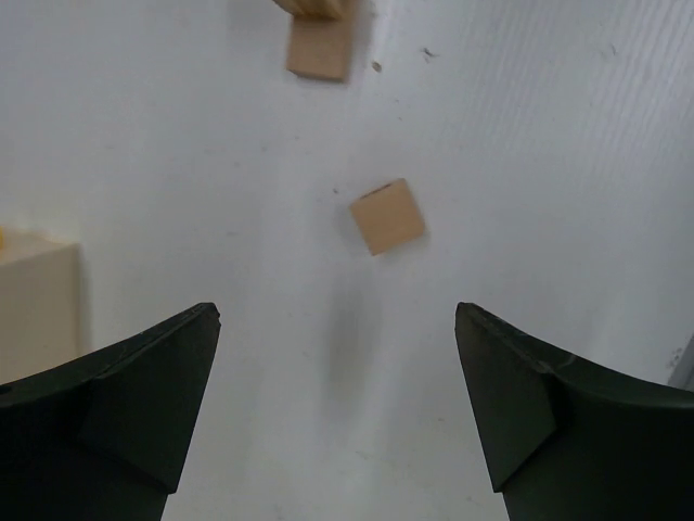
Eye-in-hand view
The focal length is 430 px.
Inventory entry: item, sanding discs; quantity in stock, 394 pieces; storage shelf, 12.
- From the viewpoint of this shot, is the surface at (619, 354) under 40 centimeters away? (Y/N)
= Y
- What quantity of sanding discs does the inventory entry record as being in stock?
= The inventory entry records 394 pieces in stock.
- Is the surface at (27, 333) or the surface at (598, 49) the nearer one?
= surface at (598, 49)
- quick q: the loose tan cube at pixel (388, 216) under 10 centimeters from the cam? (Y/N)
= N
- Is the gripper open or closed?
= It is open.
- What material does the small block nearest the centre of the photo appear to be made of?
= It appears to be made of wood.
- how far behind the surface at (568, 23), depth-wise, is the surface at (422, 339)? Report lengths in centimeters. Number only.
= 6.1
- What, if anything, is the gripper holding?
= Nothing
